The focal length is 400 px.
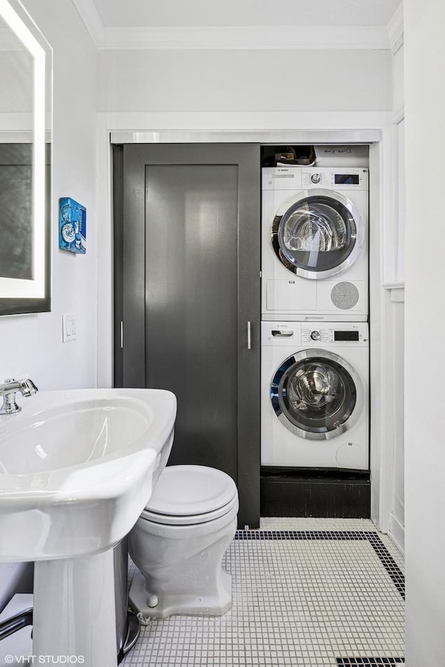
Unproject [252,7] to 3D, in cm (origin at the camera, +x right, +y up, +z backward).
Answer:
(15, 162, -199)

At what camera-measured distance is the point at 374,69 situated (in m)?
2.18

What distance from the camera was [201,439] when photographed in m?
2.28

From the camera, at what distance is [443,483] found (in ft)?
2.85

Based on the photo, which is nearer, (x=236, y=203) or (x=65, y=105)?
(x=65, y=105)

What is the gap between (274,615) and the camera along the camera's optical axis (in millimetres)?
1575

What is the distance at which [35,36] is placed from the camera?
1.37m

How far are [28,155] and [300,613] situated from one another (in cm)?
197

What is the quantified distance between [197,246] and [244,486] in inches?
53.8

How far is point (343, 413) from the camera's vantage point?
7.72 ft

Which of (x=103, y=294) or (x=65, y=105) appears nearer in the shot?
(x=65, y=105)

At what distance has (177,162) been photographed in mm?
2199

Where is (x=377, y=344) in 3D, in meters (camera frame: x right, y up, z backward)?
(0.88, -0.06, -2.25)

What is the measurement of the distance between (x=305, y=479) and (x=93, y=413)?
1.53 meters

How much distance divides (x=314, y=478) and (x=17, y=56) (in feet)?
7.74

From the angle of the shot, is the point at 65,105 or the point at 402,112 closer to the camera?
the point at 65,105

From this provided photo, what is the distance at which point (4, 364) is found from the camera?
128 cm

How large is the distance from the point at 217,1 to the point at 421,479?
7.35ft

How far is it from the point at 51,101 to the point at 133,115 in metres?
0.76

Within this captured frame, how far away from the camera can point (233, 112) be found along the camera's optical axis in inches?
85.3

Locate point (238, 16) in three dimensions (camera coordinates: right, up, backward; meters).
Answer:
(0.08, 1.62, -2.04)
